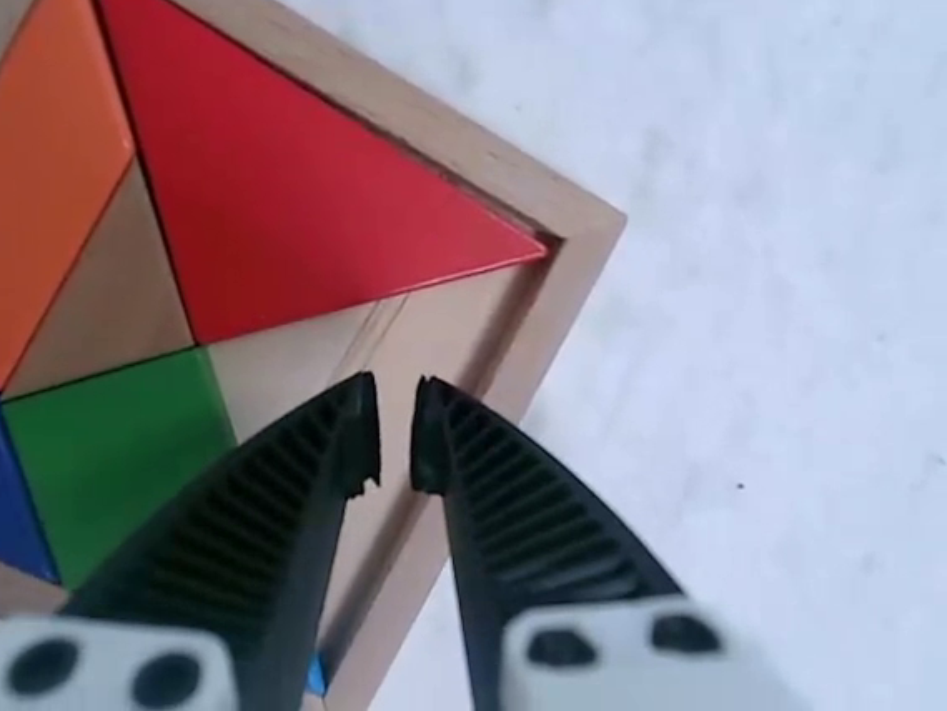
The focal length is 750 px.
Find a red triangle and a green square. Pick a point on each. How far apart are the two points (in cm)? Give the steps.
Red triangle: pixel (298, 215), depth ≈ 14.5 cm
Green square: pixel (109, 443), depth ≈ 14.3 cm
Offset across the image ≈ 5.6 cm
Depth offset = 14.5 − 14.3 = 0.2 cm
Total distance = √(offset across the image² + depth offset²) = √(5.6² + 0.2²) = 5.6 cm
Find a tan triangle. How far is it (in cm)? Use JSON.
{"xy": [117, 315], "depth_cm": 14.2}
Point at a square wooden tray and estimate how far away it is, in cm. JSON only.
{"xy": [486, 332], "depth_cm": 15.6}
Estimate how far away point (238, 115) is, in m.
0.14
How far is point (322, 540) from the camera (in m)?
0.10
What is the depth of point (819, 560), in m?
0.17
